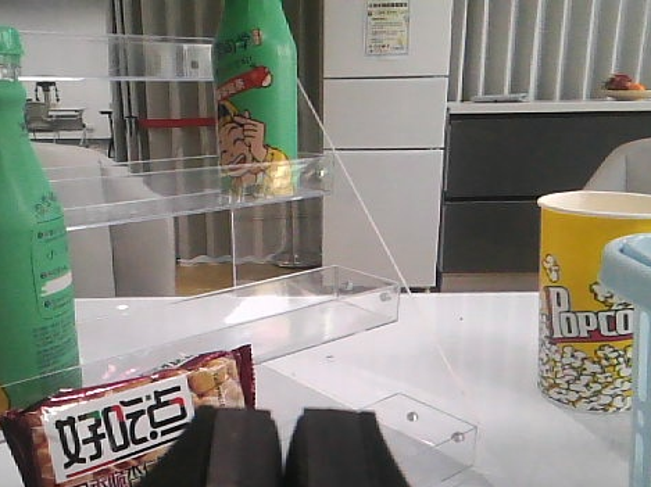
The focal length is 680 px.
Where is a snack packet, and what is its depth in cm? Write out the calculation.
Pixel: (86, 443)
Opposite edges: (24, 481), (252, 391)
Size in the image = √((252 - 24)² + (481 - 391)²) = 245 px
Physical size ≈ 14.1 cm
Depth = focal length · physical size / size in the image = 680 · 14.1 / 245 = 39.1 cm
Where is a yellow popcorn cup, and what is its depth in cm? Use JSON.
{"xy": [586, 332], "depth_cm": 55.4}
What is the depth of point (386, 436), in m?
0.546
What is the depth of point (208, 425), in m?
0.105
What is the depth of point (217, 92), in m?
0.536
